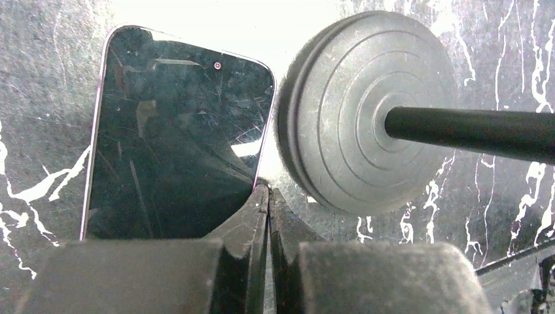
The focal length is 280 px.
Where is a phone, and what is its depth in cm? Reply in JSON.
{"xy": [186, 94], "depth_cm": 12.2}
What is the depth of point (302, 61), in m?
0.136
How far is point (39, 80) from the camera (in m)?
0.107
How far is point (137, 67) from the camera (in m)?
0.114
